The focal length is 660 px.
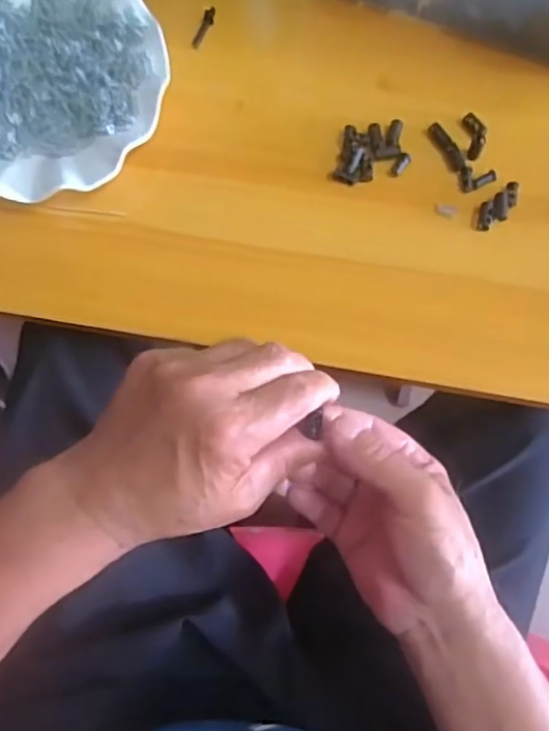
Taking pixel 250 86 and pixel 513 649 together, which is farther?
pixel 250 86

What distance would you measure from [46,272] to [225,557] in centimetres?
24.0

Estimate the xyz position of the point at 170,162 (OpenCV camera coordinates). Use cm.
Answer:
(-7.0, -13.9, 47.8)

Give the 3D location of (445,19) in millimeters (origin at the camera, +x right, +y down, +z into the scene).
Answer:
(127, -249, 495)

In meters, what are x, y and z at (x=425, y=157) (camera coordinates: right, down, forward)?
(0.107, -0.142, 0.466)

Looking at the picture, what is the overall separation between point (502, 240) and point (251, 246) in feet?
0.56

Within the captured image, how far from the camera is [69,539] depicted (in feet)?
1.03

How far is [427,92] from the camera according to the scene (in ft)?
1.57

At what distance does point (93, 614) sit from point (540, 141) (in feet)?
1.45

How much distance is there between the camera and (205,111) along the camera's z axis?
486 millimetres

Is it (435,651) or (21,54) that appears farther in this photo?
(21,54)

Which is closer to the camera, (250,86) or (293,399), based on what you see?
(293,399)

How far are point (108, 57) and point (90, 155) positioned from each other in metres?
0.07

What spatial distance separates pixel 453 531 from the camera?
1.035 feet

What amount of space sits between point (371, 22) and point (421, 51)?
0.05 m

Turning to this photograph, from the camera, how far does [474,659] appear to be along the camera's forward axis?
12.27 inches

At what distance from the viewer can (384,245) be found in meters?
0.45

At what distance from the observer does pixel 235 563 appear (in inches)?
19.24

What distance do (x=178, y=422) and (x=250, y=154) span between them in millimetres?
250

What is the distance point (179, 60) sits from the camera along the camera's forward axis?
1.637 feet

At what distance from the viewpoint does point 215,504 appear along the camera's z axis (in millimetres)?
317
